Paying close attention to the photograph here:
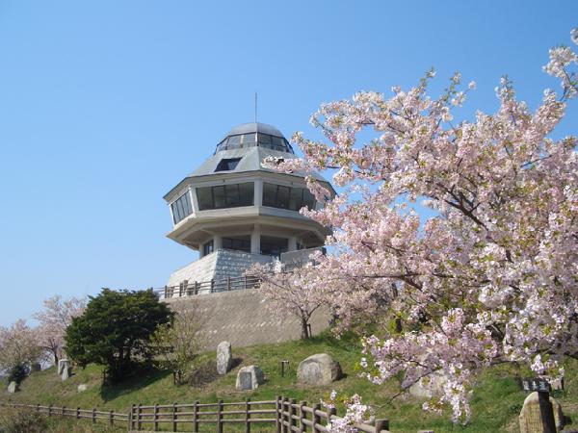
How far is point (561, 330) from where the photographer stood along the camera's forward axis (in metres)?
5.86

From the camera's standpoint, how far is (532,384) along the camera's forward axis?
7.96 m

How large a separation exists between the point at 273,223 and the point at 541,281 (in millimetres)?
40895

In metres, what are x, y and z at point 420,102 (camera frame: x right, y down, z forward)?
(2.13, -1.85, 8.94)

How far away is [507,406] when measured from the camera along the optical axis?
1328 centimetres

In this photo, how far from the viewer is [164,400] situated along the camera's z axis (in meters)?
23.7

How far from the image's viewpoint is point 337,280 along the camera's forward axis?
9758 millimetres

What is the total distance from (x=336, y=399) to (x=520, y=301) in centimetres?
259

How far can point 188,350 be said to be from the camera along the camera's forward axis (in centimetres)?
2566

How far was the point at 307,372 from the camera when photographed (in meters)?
20.8

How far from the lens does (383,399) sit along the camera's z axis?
670 inches

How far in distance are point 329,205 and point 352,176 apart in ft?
3.27

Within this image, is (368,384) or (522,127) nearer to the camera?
(522,127)

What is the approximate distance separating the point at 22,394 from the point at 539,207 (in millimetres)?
36036

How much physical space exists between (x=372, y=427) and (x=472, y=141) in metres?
4.09

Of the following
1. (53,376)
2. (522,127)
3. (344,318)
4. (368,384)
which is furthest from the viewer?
(53,376)

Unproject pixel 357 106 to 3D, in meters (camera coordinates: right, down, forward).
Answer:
(1.18, -1.88, 9.42)

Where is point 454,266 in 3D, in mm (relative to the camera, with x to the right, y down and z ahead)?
(2024, 608, 6762)

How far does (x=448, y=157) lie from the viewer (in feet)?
24.8

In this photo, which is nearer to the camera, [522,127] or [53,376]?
[522,127]

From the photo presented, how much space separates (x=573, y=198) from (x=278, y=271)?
81.0 ft

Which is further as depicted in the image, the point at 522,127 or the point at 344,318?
the point at 344,318

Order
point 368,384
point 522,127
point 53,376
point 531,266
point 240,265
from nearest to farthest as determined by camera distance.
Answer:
point 531,266
point 522,127
point 368,384
point 53,376
point 240,265
